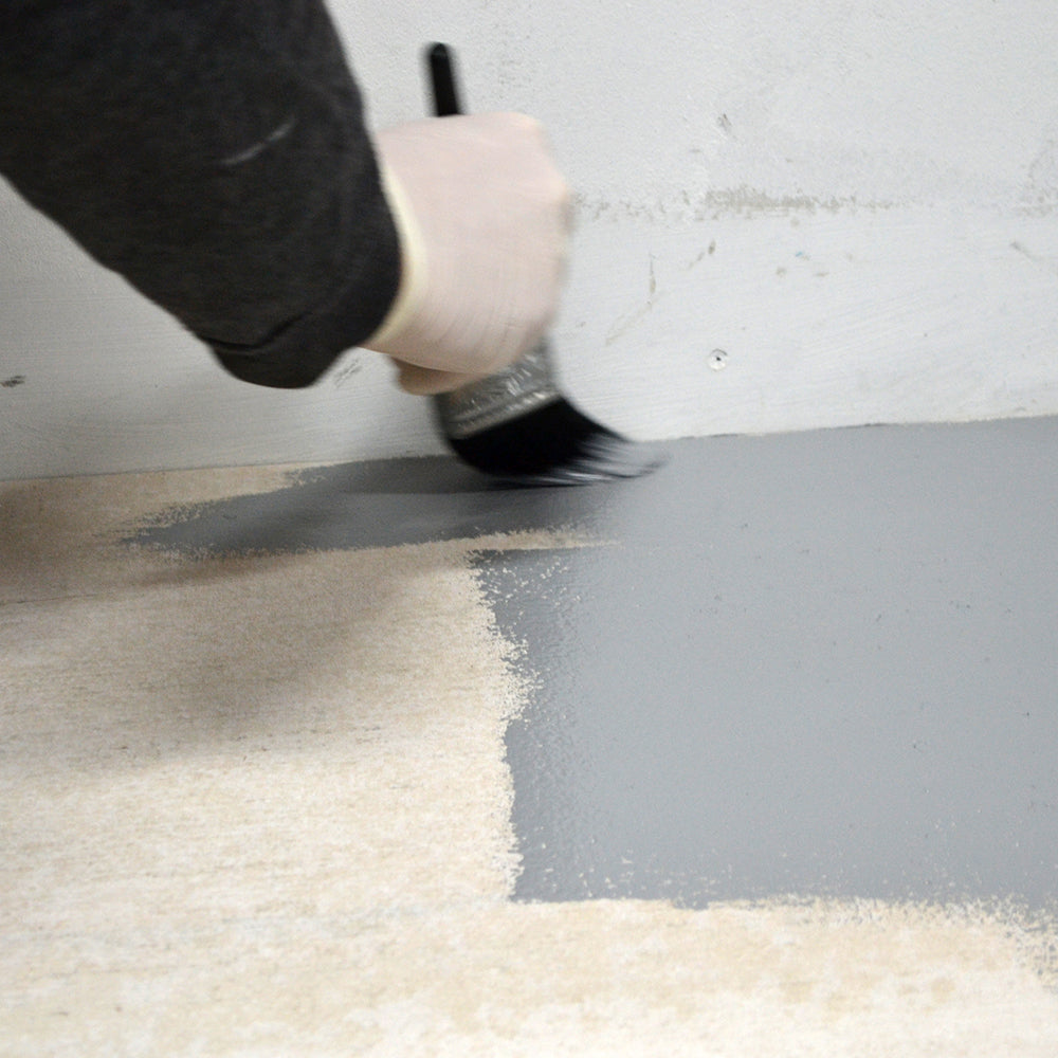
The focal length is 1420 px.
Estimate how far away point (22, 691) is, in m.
0.536
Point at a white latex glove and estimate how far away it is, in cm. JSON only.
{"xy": [470, 245], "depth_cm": 47.3}
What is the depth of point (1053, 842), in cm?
45.2
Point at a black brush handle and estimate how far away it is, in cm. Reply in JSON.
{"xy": [443, 80], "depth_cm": 58.2}
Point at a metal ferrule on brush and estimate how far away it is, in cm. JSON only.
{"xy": [499, 396], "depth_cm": 62.8}
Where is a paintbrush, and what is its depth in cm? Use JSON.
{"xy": [525, 396], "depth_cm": 63.1}
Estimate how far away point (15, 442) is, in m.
0.711
